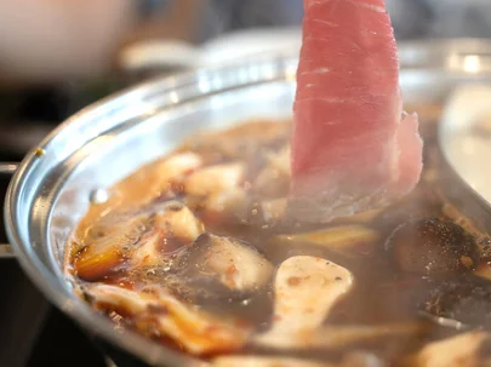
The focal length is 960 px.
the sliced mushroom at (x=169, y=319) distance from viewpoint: 15.8 inches
